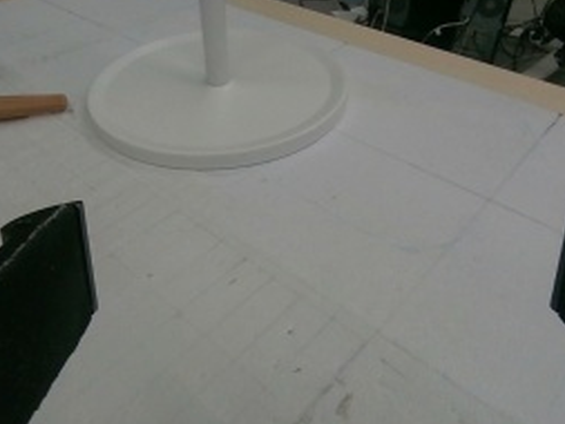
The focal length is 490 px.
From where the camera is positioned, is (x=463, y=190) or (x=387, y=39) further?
(x=387, y=39)

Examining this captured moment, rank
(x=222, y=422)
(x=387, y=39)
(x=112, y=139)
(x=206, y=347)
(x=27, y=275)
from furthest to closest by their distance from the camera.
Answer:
(x=387, y=39) → (x=112, y=139) → (x=206, y=347) → (x=222, y=422) → (x=27, y=275)

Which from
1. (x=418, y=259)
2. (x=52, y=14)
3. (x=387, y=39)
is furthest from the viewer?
(x=52, y=14)

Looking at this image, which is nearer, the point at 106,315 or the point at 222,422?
the point at 222,422

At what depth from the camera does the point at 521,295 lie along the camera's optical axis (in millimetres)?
244

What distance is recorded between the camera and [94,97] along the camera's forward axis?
0.377 metres

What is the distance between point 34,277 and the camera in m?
0.072

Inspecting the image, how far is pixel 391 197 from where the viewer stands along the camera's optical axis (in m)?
0.300

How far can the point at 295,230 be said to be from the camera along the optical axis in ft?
0.917

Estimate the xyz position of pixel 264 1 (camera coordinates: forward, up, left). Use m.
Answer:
(0.577, 0.255, 0.022)

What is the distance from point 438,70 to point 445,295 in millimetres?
257

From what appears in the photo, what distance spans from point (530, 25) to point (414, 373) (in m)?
1.784

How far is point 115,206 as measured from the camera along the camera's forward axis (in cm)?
29.7

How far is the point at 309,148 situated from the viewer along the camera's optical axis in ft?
1.116

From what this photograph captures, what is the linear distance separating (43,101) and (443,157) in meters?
0.303

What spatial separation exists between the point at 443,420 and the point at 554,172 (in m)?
0.194

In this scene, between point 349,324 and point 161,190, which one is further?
point 161,190

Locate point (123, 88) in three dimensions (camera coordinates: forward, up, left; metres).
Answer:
(0.387, 0.101, 0.129)

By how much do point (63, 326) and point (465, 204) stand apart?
0.857ft

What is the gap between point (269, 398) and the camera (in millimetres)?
206

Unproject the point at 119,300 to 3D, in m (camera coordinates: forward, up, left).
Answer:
(0.245, -0.045, 0.083)

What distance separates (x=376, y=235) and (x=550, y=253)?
93mm

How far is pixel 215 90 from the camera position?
382mm
